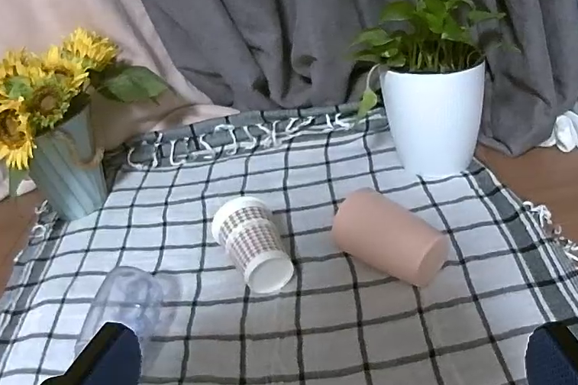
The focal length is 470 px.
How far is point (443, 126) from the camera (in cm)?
57.4
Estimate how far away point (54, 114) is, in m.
0.516
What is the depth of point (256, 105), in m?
0.763
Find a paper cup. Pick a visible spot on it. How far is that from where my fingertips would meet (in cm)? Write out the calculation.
Where the fingertips would meet: at (335, 320), depth ≈ 12.9 cm
Paper cup: at (253, 244), depth ≈ 47.1 cm
Ahead = object depth - fingertip depth = 47.1 - 12.9 = 34.2 cm
Right of the fingertips ≈ -7.9 cm
Down from the fingertips ≈ 1.8 cm
Straight-line distance = √(ahead² + right² + down²) = √(34.2² + (-7.9)² + 1.8²) = 35.1 cm
